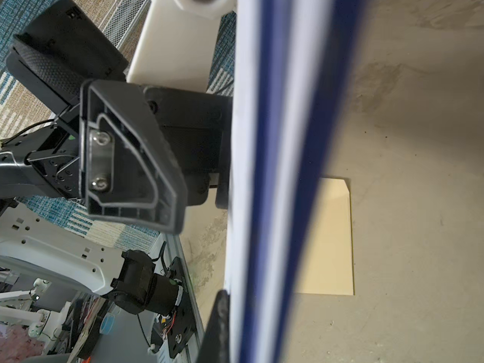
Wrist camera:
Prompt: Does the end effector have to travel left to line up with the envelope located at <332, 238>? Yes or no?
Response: no

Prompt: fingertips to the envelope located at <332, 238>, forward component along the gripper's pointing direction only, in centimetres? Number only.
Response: 18.0

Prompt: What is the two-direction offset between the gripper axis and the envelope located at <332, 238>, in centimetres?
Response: 12.5 to the right / 14.0 down

